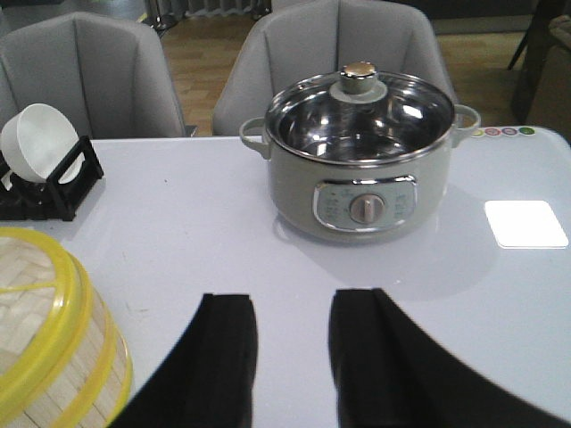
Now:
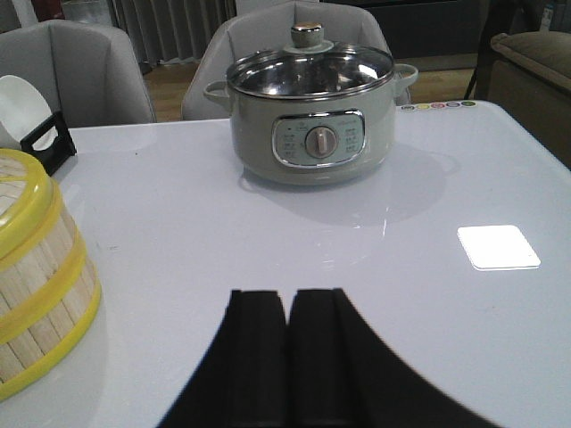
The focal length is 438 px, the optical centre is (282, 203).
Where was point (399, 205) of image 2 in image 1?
[447, 275]
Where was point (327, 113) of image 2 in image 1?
[376, 181]
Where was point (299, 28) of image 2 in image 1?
[349, 74]
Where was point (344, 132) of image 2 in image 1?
[394, 199]
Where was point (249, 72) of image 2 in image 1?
[287, 107]
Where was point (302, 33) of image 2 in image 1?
[353, 80]
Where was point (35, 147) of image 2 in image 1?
[61, 181]
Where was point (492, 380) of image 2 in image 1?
out of view
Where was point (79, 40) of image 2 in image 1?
[106, 38]
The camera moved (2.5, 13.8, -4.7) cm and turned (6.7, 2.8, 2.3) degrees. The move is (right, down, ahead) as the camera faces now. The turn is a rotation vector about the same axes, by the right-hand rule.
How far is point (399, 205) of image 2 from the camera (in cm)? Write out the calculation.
In image 1: (447, 275)
Lens distortion: small
Without the rotation = (447, 275) rotated by (-6.7, -2.8, -2.3) degrees = (431, 321)
Parallax in y = 321 - 205 = 116 px
Pixels from centre = 321 - 203 = 118 px
Depth = (focal length * move down - pixels from centre * move ahead) / parallax = (438 * 13.8 - 118 * (-4.7)) / 116 = (6044.4 - (-554.6)) / 116 = 6599 / 116 = 56.9 cm
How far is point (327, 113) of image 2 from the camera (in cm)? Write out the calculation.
In image 1: (376, 181)
Lens distortion: small
Without the rotation = (376, 181) rotated by (-6.7, -2.8, -2.3) degrees = (354, 229)
Parallax in y = 229 - 113 = 116 px
Pixels from centre = 229 - 203 = 26 px
Depth = (focal length * move down - pixels from centre * move ahead) / parallax = (438 * 13.8 - 26 * (-4.7)) / 116 = (6044.4 - (-122.2)) / 116 = 6166.6 / 116 = 53.2 cm
